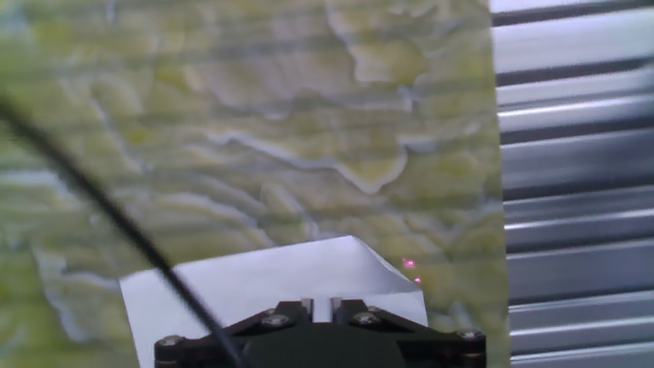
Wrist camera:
**Looking at this photo, what's the depth of pixel column 140, row 107 in cm?**
32.0

**Looking at this photo, what's the depth of pixel column 433, row 82 in cm?**
31.8

**Looking at this photo, what's the depth of pixel column 531, row 129 in cm?**
32.2

**Looking at this photo, what's the depth of pixel column 627, row 73 in cm?**
31.7

